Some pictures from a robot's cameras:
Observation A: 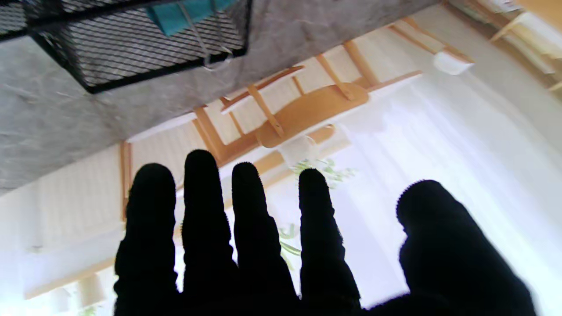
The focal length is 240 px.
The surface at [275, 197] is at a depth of 33 centimeters.
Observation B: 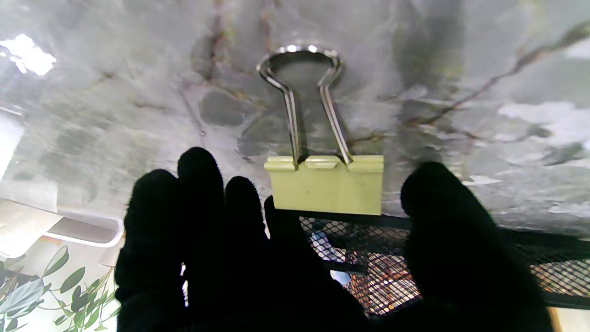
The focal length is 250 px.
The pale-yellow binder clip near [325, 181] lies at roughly 11 centimeters from the camera.
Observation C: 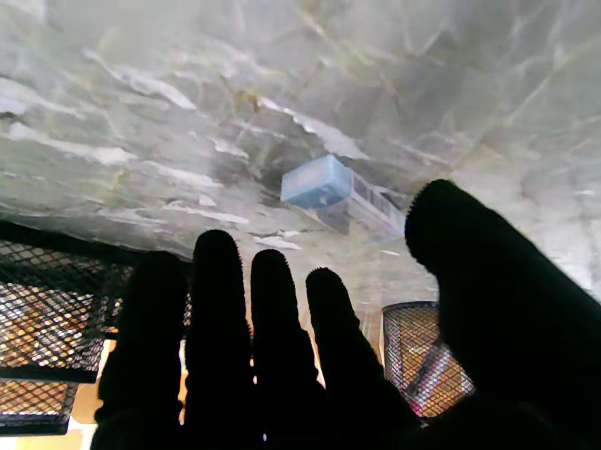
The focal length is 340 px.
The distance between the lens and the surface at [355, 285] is 24 centimeters.
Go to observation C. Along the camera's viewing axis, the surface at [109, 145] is 10 centimeters out.
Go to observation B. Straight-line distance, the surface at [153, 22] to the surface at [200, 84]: 2 centimeters.
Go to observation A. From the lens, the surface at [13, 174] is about 34 centimeters away.
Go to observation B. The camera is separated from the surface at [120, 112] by 10 centimeters.
